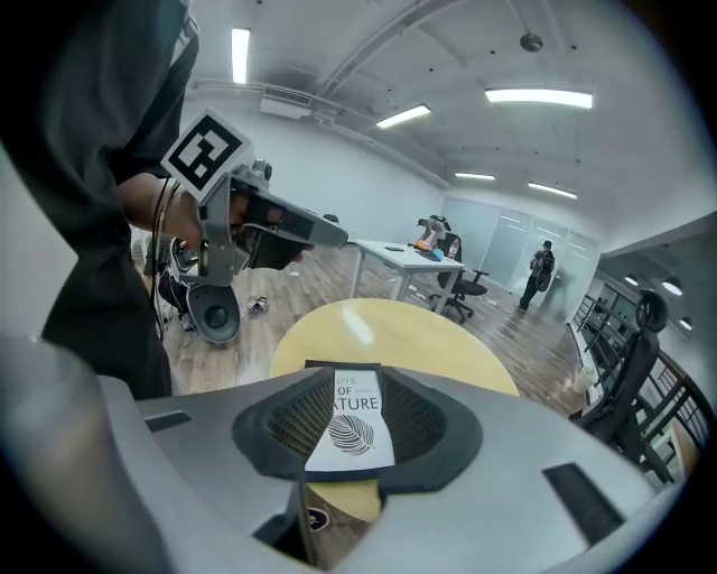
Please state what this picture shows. The picture shows a fisheye view from a gripper holding a printed white item with a leaf design above a round yellow surface, while a person beside it holds another gripper device in a large room.
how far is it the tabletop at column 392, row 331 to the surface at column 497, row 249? 5.85 m
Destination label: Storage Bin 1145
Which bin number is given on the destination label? The bin number given is 1145.
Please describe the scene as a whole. The setting is a spacious indoor room with white walls, a wood-look floor and bright ceiling lights. A person in dark clothing stands close on the left with a handheld device bearing a black-and-white square marker, and another person stands in the background. A white table, office chairs and a round yellow surface are also visible.
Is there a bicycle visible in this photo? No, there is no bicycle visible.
